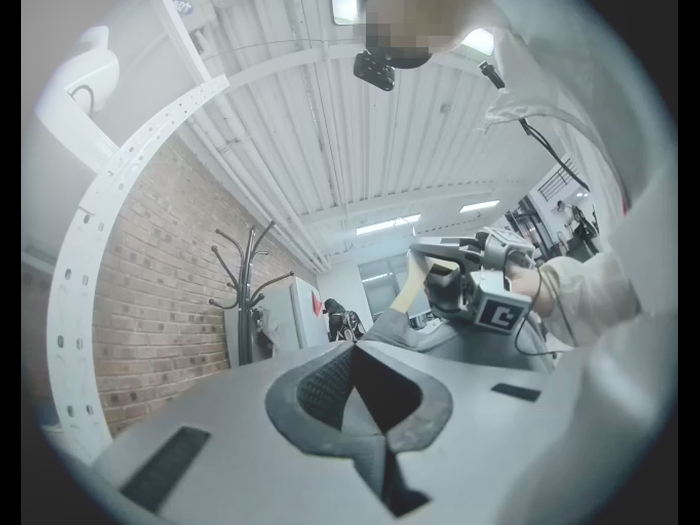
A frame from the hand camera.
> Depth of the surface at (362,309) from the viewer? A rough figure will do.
approx. 3.8 m
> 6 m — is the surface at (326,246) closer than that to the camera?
yep
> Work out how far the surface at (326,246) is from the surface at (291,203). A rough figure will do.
approx. 1.6 m
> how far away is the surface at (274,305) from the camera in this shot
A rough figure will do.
approx. 0.8 m
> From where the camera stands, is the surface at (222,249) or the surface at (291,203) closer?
the surface at (222,249)
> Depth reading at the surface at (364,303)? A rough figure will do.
approx. 3.8 m
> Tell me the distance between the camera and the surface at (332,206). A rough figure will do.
approx. 2.5 m
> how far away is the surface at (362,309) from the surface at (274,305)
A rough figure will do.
approx. 3.2 m
